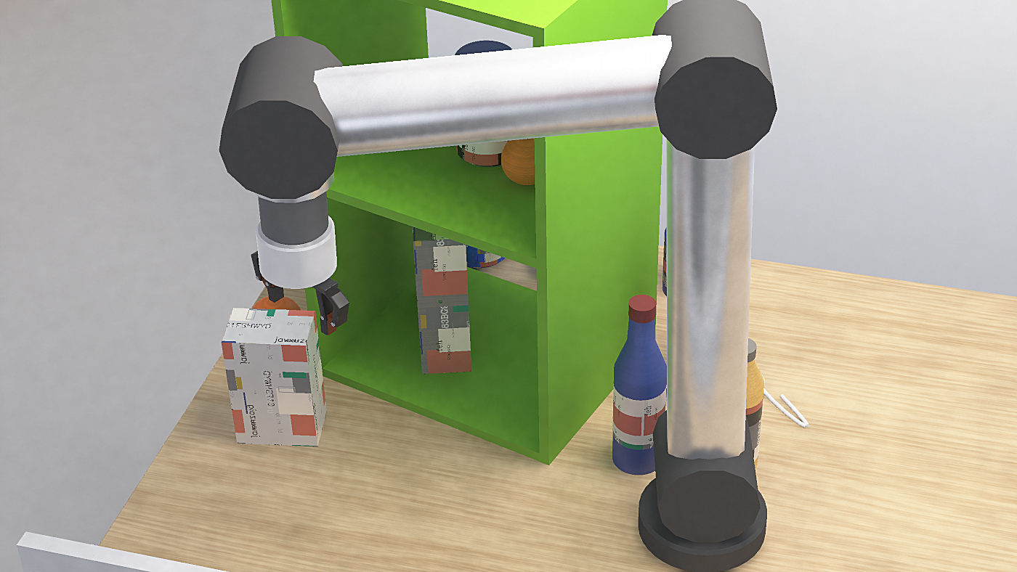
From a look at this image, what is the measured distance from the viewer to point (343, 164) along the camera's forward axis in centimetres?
203.8

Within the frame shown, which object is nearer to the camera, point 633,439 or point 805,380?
point 633,439

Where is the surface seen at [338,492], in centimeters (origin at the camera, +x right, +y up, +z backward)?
(-19.7, -23.9, -202.6)

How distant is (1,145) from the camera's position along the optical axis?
414.8 centimetres

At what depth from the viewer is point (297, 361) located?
2.009m

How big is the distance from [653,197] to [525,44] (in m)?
0.664

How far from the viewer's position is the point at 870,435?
2.083 meters

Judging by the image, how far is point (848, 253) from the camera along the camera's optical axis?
8.991ft

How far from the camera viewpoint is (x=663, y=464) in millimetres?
1880

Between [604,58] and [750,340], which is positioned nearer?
[604,58]

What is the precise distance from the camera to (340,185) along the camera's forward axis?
2003 millimetres

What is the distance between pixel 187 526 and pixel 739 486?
629mm

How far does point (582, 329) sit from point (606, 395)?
162 millimetres

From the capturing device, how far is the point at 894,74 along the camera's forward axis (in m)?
2.534

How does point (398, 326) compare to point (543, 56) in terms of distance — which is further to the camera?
point (398, 326)

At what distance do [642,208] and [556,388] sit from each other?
0.791ft

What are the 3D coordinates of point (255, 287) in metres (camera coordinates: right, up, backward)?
(-0.533, -0.004, -3.678)

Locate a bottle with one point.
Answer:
(638, 390)
